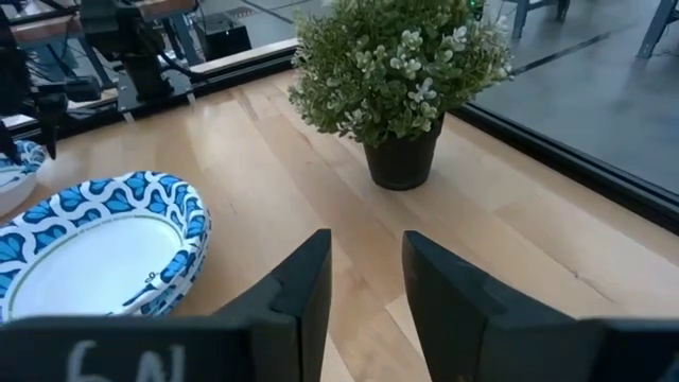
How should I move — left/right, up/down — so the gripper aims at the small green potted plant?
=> 0.028 metres to the right and 0.057 metres up should do it.
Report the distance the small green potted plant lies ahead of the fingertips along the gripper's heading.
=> Estimated 0.143 metres.
